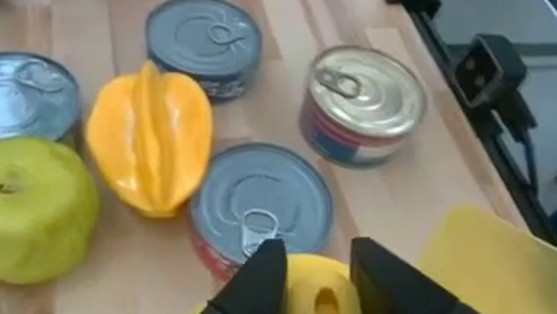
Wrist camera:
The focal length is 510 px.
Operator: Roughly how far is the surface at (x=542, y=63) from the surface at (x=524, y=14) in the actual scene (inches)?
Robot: 11 inches.
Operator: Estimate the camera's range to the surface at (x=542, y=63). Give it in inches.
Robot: 77 inches.
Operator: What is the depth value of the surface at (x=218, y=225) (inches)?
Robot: 11 inches.
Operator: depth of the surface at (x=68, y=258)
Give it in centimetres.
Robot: 26 centimetres.
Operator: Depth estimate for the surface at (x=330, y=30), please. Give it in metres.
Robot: 0.46 metres.
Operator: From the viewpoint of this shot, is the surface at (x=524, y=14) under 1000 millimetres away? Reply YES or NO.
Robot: NO.
